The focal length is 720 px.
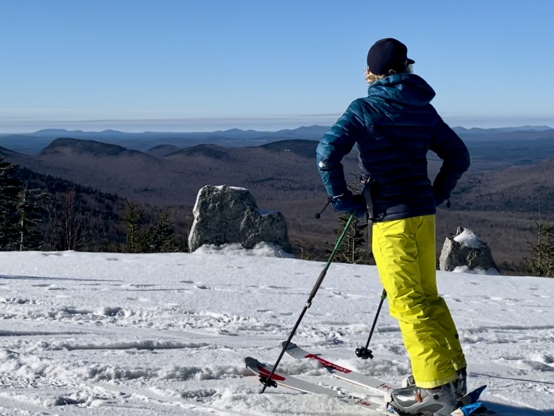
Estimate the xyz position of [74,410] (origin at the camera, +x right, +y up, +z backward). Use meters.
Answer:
(-1.02, -1.03, -3.75)

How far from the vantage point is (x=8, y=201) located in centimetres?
3050

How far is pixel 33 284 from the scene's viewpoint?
7.45 metres

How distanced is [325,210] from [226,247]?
292 inches

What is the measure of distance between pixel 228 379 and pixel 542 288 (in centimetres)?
523

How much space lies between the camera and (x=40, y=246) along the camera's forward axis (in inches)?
1124

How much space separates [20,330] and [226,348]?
158cm

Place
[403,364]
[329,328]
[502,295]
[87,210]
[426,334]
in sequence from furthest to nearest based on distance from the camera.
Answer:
[87,210]
[502,295]
[329,328]
[403,364]
[426,334]

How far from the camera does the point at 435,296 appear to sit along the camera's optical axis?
370 cm

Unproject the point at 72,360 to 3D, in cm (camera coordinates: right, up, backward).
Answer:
(-128, -95, -464)

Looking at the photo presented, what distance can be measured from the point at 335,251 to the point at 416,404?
3.09ft

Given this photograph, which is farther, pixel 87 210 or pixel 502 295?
pixel 87 210

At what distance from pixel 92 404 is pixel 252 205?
7895mm

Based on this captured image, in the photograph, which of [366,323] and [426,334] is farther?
[366,323]

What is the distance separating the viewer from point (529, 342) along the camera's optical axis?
18.6 ft

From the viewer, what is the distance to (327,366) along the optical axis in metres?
4.62

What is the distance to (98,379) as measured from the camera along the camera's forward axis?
4.30 metres

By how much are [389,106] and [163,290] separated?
419 centimetres

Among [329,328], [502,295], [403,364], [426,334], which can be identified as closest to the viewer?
[426,334]

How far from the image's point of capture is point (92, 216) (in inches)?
1755

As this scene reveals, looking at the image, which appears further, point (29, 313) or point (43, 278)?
point (43, 278)

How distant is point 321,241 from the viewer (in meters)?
61.1

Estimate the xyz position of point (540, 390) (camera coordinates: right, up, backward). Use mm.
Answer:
(1651, -1145, -4410)
